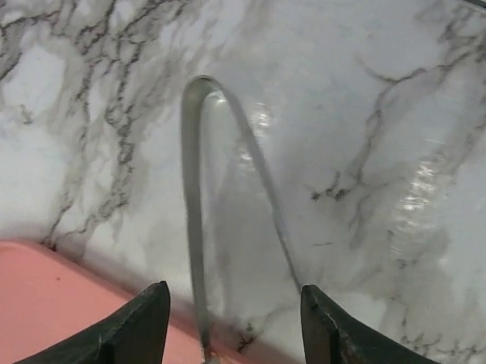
left/right shift for the pink rectangular tray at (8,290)	10.9 cm left
the pink rectangular tray depth value	19.5 cm
